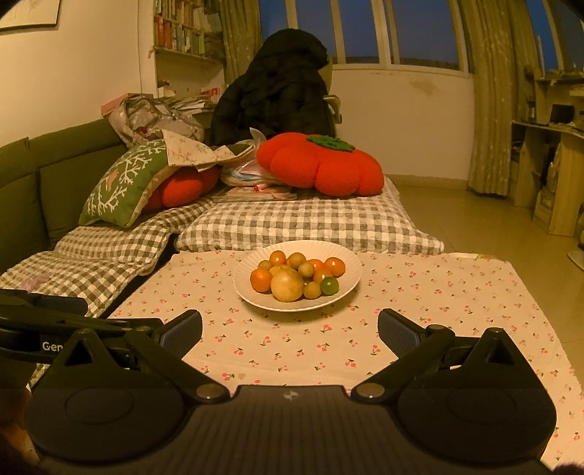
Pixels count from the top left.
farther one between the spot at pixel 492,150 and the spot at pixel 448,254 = The spot at pixel 492,150.
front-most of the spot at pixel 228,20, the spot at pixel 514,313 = The spot at pixel 514,313.
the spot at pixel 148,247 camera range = 561 millimeters.
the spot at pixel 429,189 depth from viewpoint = 2110 millimeters.
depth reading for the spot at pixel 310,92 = 1159 millimeters.
